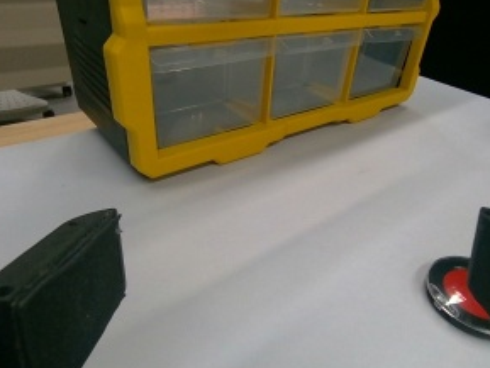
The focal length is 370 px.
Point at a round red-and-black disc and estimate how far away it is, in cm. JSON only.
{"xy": [456, 306], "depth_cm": 22.0}
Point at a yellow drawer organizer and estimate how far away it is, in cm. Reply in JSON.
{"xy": [212, 75], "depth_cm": 30.3}
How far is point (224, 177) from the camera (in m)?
0.328
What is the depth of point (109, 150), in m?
0.348
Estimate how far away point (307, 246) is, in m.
0.264
